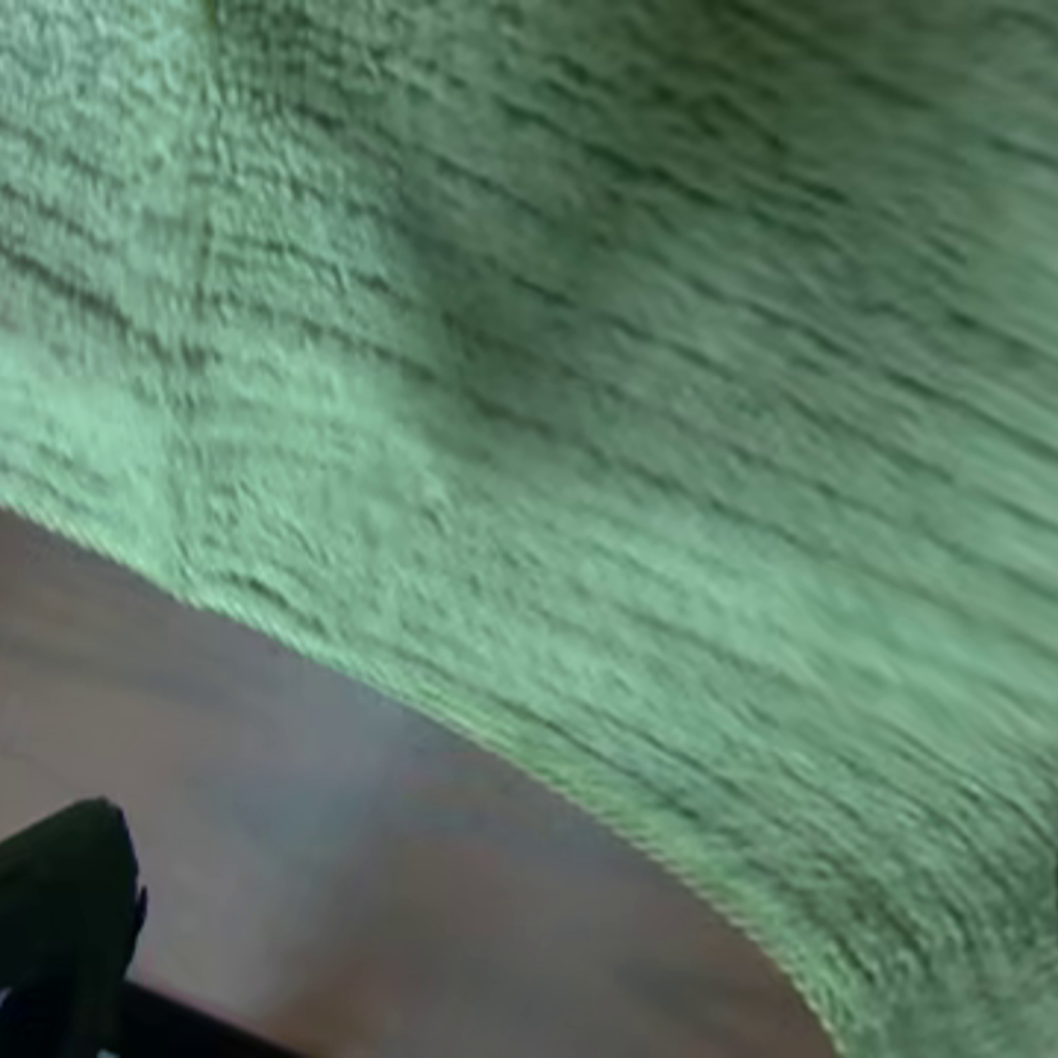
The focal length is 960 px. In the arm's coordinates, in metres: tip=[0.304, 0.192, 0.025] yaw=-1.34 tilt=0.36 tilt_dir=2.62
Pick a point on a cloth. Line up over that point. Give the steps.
Cloth: pixel (830, 395)
Going straight down, the gripper lands at: (655, 617)
Offset right in the image ~ 0.017 m
Offset up in the image ~ 0.037 m
Image right, in the arm's axes = (cos(yaw), sin(yaw)) = (cos(-1.34), sin(-1.34)) = (0.229, -0.973)
Image up, in the arm's axes = (-sin(yaw), cos(yaw)) = (0.973, 0.229)
Move = offset right * image right + offset up * image up = 0.017 * (0.229, -0.973) + 0.037 * (0.973, 0.229) = (0.040, -0.008) m
New position = tip + move = (0.304, 0.192) + (0.040, -0.008) = (0.344, 0.184) m
Length of the move = sqrt(0.040**2 + (-0.008)**2) = 0.041 m
Lined up already (within 0.02 m)? 0.041 >= 0.02, so no
